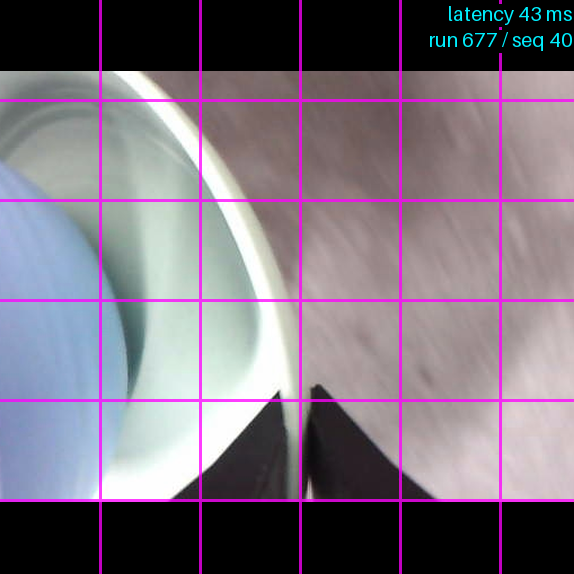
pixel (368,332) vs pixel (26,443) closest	pixel (26,443)
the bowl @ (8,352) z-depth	10.1 cm
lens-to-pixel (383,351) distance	18.3 cm
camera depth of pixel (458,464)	17.6 cm
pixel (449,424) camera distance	17.5 cm
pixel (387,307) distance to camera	18.0 cm
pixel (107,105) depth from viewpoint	14.5 cm
